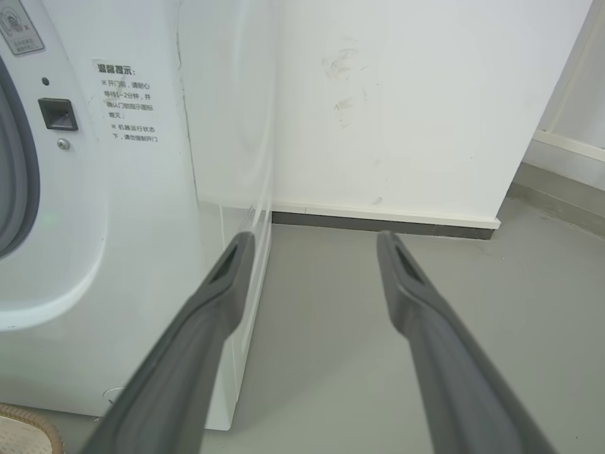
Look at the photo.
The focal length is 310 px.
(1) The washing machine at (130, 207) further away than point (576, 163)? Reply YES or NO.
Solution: NO
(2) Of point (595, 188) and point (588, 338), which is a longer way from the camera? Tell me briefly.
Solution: Probably point (595, 188).
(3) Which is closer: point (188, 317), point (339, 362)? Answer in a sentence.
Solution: That's point (188, 317).
